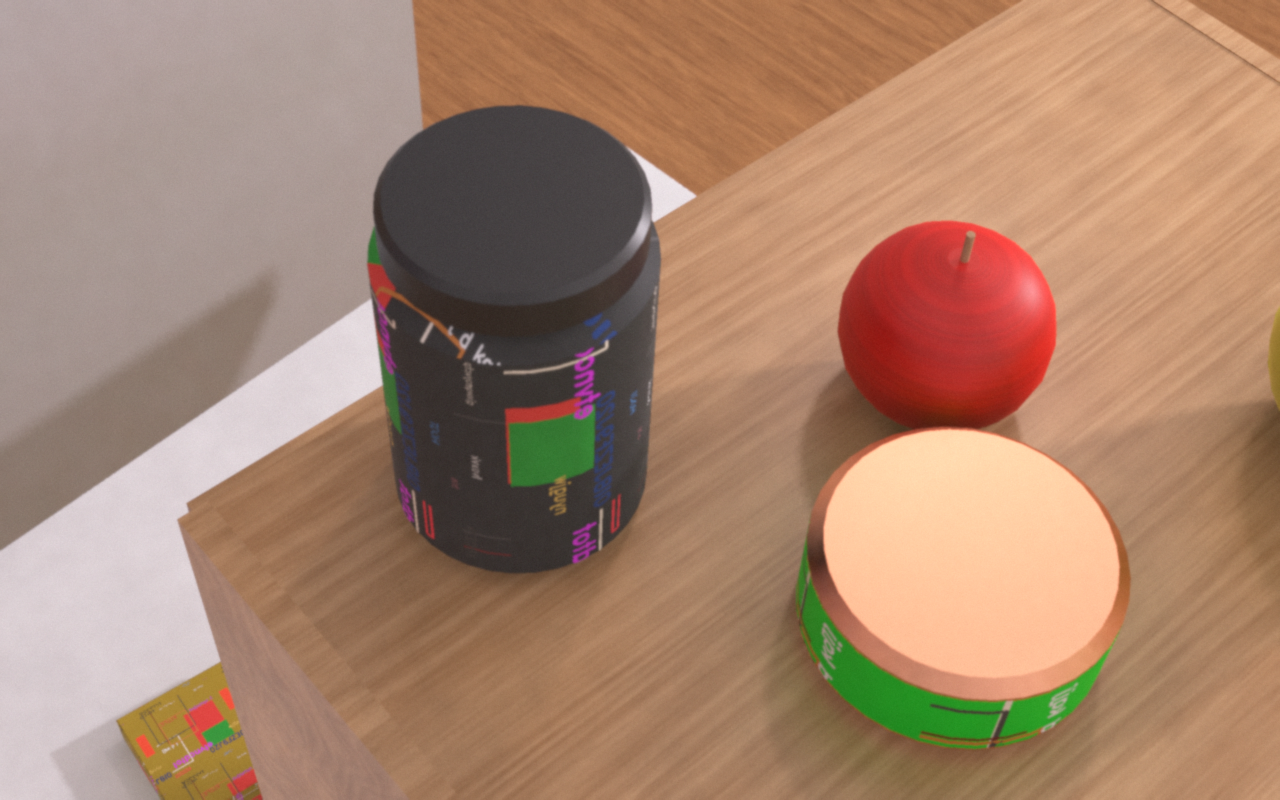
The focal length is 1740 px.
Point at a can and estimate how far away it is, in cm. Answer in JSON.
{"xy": [960, 587], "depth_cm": 44.5}
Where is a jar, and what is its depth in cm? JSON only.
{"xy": [516, 334], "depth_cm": 40.2}
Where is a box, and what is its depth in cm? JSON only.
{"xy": [192, 742], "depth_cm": 97.5}
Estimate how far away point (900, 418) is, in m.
0.50
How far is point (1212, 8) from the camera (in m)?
2.83
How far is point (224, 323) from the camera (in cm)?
151.1
